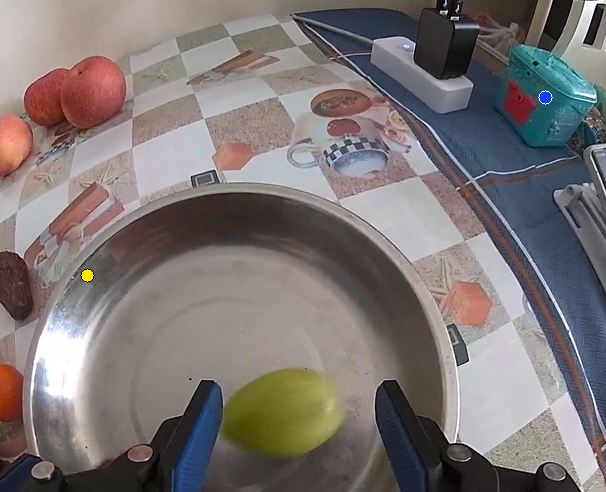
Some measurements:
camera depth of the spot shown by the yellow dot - 18 cm
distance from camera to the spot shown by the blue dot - 24 cm
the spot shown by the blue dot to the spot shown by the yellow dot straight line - 40 cm
